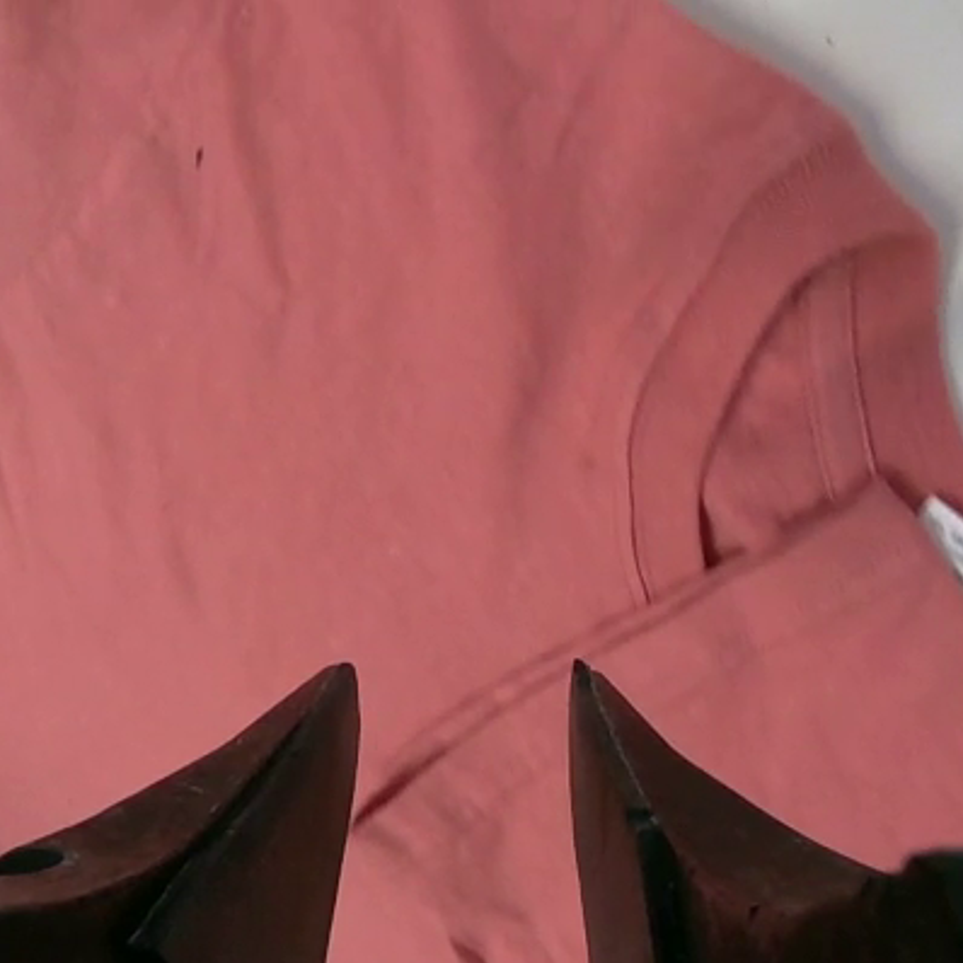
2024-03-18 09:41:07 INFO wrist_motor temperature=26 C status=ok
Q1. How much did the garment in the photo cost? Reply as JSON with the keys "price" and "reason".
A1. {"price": null, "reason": "The photo doesn't show what the garment cost, so I can't tell."}

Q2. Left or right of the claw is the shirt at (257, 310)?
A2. Left.

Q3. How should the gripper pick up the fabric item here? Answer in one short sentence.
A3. Pinch a raised fold of the fabric gently and lift slowly so it doesn't slip or snag.

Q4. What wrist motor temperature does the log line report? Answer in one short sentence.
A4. The log line reports a wrist motor temperature of 26 C.

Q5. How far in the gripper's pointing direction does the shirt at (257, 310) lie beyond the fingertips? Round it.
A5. Approximately 13 cm.

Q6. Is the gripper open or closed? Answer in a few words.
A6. It is open.

